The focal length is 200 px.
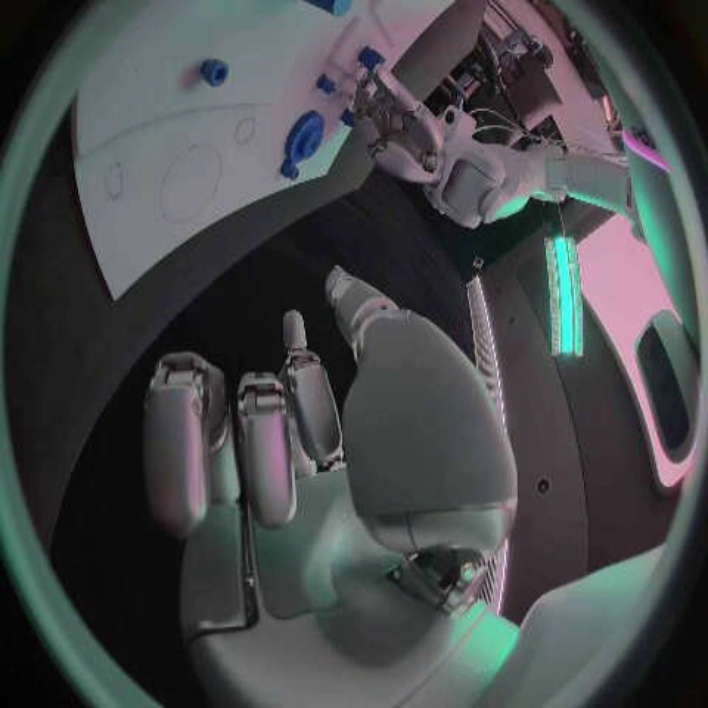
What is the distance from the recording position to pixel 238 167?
0.152m

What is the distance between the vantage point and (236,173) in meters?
0.156

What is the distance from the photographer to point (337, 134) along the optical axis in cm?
26.3

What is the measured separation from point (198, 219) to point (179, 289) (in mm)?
93

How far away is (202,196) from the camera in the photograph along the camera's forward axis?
0.137 metres

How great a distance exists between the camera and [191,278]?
8.33 inches

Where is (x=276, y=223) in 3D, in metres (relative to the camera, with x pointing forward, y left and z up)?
(0.355, 0.146, 0.213)

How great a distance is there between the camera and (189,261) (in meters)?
0.191

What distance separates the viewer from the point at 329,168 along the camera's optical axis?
36.5 centimetres

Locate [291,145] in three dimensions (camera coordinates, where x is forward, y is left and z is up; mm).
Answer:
(185, 70, 204)

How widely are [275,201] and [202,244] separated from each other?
147mm

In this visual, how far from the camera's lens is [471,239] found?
2.210 m

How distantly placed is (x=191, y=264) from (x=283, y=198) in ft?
0.632

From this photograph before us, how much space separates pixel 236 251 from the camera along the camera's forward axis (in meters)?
0.288

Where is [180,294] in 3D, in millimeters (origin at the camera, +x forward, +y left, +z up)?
(208, 228, 66)
